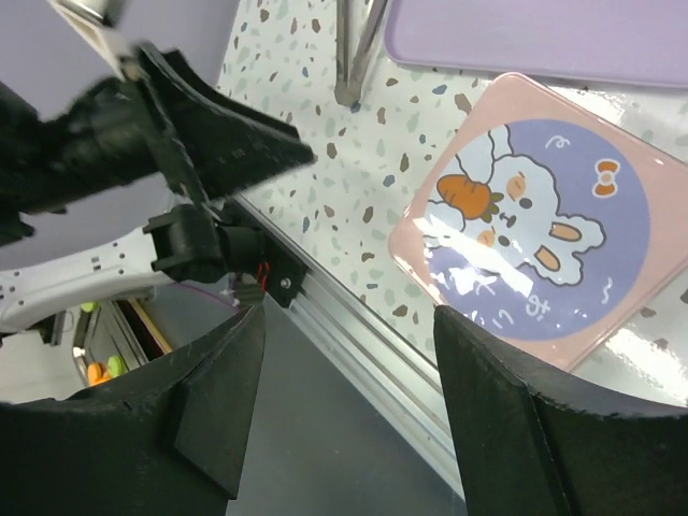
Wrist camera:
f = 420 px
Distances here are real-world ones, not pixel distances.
The straight-line distance between the spot at x=444, y=341 and the spot at x=146, y=162 is 25.6 centimetres.
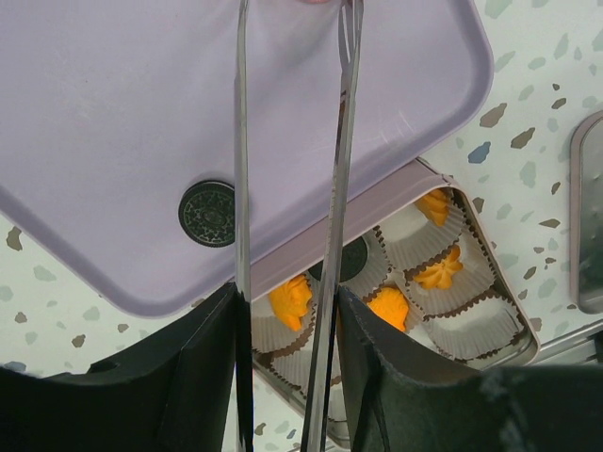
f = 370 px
The straight-line distance between the spot at x=81, y=183 and the spot at x=448, y=123 is 24.7 centimetres.
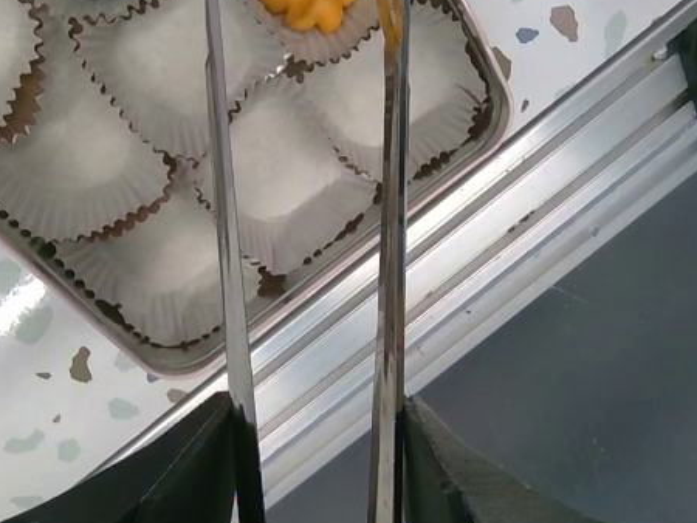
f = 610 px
The straight-line distance between the spot at x=688, y=95 and the spot at x=206, y=215 is 26.9 centimetres.
